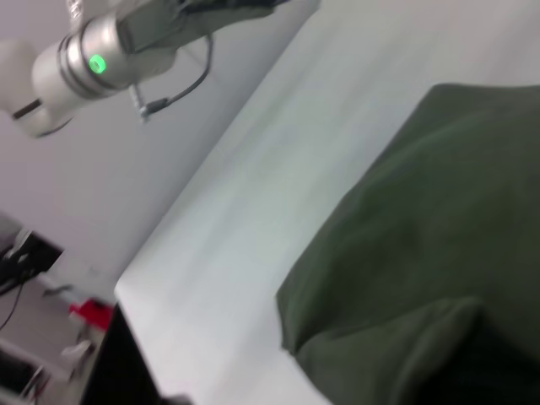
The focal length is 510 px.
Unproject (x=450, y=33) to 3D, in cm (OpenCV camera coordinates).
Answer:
(17.1, -16.7, 50.2)

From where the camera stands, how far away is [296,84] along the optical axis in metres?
0.765

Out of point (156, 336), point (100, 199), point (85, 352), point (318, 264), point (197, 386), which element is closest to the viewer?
point (318, 264)

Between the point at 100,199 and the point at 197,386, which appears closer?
the point at 197,386

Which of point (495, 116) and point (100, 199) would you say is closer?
point (495, 116)

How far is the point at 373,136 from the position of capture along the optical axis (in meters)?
0.492

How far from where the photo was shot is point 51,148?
815mm

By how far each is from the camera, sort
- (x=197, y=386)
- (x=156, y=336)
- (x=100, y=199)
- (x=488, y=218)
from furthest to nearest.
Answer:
(x=100, y=199), (x=156, y=336), (x=197, y=386), (x=488, y=218)

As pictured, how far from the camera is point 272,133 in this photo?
72.0 cm

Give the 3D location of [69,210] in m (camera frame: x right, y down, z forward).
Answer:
(-0.337, 0.009, 0.847)

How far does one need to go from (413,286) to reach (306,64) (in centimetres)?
56.7

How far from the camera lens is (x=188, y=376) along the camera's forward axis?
486 millimetres

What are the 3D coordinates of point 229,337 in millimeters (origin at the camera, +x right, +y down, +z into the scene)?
(-42, 122, 474)

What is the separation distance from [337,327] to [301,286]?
0.046 m

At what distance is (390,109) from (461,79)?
7.8 cm

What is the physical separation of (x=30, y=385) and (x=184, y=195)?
2.787 metres

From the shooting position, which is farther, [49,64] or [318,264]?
[49,64]

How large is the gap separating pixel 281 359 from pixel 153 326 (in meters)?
0.274

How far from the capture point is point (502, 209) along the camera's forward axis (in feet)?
0.860

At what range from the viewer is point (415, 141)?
0.368 m

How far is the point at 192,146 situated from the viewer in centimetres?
94.9

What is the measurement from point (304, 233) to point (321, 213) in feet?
0.080

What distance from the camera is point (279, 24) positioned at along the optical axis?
0.962 m
